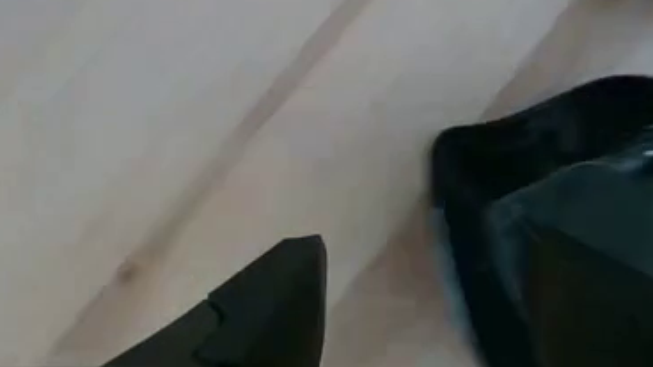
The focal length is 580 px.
[request] Is the spot at pixel (345, 137) more remote from the camera than the spot at pixel (263, 321)? Write 1 for yes and 0 for no.
[reply] 1
[request] Which object has the greater depth, the spot at pixel (481, 178) or the spot at pixel (428, 312)?
[reply] The spot at pixel (428, 312).
[request] In this image, which is closer: the spot at pixel (577, 275) or the spot at pixel (29, 316)?
[reply] The spot at pixel (577, 275).
[request] Judge whether the spot at pixel (180, 148) lies more than 6 cm away from the camera. Write 1 for yes and 0 for no.
[reply] 1
